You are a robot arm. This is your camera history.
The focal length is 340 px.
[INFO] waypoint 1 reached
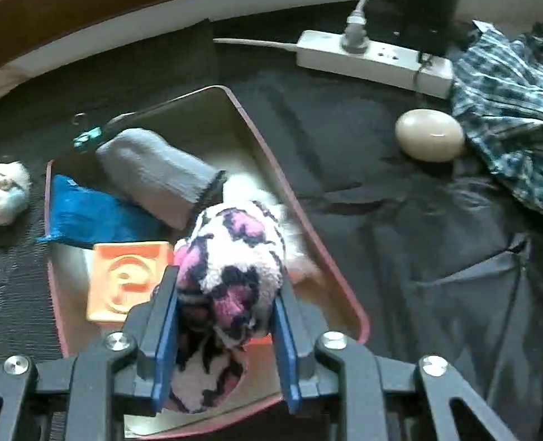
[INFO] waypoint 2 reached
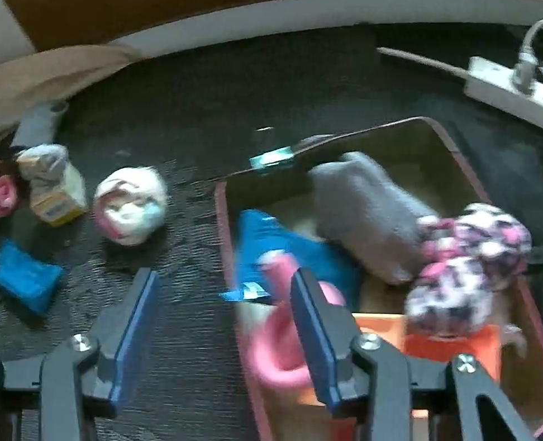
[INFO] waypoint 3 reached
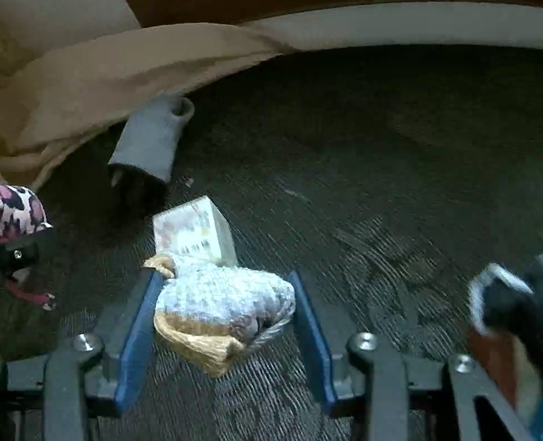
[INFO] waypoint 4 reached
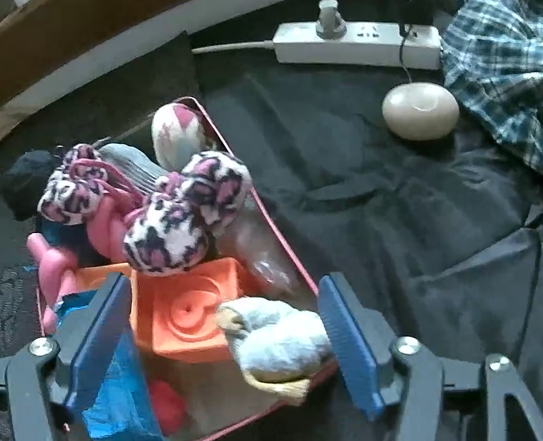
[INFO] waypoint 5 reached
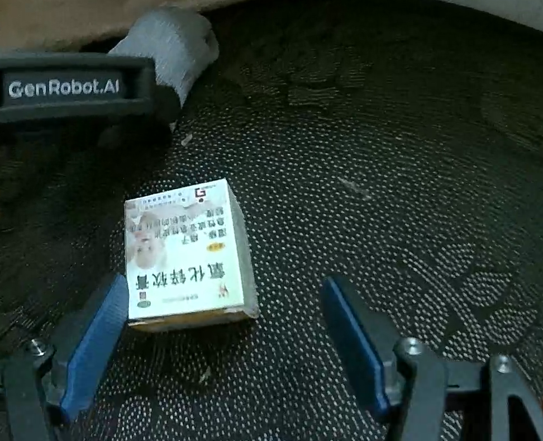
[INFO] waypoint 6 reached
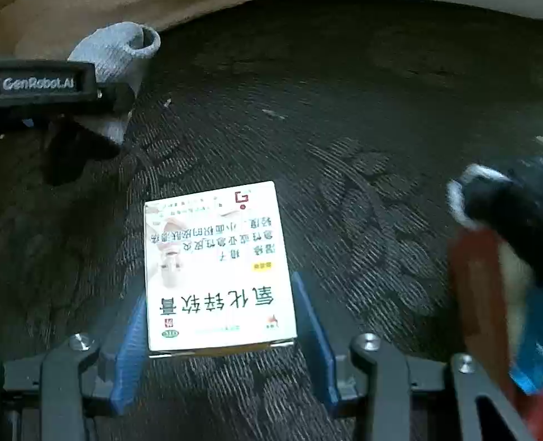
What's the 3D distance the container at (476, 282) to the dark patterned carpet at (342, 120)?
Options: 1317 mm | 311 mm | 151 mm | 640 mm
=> 151 mm
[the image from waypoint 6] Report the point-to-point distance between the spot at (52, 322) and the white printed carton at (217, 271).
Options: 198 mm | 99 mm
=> 198 mm
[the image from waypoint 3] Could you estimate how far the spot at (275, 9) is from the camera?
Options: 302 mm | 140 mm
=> 302 mm
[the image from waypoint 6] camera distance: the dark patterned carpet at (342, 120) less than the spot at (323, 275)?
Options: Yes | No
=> No
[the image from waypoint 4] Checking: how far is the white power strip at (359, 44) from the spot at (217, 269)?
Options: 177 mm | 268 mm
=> 268 mm
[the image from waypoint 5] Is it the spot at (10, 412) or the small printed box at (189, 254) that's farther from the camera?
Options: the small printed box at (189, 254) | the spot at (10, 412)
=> the small printed box at (189, 254)
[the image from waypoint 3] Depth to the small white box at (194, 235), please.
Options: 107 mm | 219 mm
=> 219 mm
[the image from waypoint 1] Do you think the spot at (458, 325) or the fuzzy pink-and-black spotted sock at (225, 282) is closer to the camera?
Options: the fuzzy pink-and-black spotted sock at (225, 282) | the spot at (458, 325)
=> the fuzzy pink-and-black spotted sock at (225, 282)
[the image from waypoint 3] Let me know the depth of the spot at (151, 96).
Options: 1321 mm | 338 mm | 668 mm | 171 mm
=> 338 mm
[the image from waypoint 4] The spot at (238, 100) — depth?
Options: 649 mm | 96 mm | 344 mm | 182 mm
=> 344 mm
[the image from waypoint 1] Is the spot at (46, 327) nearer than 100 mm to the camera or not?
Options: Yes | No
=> No
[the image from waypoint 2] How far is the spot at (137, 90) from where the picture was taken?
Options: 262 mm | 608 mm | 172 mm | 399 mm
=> 399 mm
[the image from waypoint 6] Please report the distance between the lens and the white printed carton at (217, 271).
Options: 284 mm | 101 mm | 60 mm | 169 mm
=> 101 mm
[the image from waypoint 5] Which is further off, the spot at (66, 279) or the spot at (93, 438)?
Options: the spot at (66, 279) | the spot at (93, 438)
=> the spot at (66, 279)
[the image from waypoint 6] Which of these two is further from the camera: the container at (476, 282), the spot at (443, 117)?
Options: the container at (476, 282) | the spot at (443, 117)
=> the spot at (443, 117)
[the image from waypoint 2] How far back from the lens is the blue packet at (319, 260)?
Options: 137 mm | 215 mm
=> 215 mm
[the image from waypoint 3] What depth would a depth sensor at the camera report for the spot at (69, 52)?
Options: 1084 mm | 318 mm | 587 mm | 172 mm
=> 318 mm
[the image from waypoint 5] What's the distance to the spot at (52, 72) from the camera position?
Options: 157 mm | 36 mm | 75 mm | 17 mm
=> 75 mm
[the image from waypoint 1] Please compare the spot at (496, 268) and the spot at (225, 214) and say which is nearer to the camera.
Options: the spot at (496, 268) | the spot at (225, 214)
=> the spot at (225, 214)
